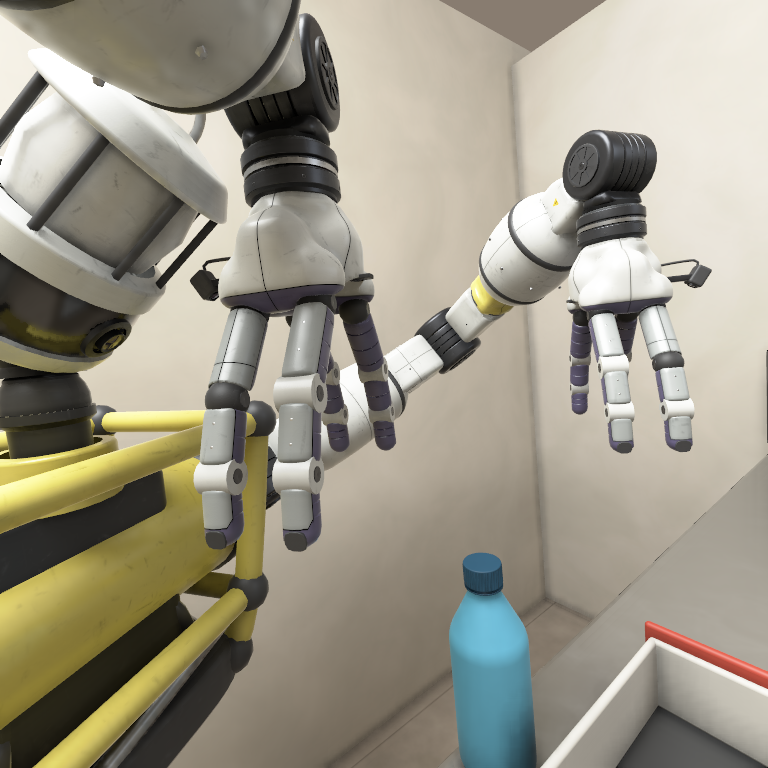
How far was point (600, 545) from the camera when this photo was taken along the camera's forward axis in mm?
1690

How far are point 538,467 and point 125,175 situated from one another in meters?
1.862

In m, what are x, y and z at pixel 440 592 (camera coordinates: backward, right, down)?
(-1.523, 0.205, 0.757)

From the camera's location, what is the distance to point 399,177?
1.371m

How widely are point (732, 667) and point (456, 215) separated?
57.26 inches

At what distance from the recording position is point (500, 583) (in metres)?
0.362

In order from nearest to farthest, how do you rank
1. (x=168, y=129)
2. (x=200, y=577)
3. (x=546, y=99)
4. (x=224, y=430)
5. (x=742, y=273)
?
(x=224, y=430) → (x=168, y=129) → (x=200, y=577) → (x=742, y=273) → (x=546, y=99)

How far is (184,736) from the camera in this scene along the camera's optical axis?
0.455 meters

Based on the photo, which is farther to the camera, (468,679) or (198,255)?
(198,255)

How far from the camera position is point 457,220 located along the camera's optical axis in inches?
60.53

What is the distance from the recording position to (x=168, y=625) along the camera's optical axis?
1.607 ft

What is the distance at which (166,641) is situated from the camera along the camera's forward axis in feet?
1.596

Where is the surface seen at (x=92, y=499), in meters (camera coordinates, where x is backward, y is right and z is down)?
(-0.387, -0.269, 0.107)

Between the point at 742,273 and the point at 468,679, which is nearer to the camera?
the point at 468,679

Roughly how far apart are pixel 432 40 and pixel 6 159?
5.184ft

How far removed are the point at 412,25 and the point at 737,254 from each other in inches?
49.30

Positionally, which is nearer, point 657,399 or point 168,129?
point 168,129

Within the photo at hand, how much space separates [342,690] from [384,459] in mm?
706

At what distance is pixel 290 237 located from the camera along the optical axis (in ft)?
1.011

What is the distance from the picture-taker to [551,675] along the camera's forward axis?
474mm

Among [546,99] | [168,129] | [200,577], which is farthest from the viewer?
[546,99]

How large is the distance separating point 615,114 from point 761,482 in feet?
4.082

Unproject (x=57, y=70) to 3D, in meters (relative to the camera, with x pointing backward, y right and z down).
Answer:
(-0.287, -0.224, -0.215)
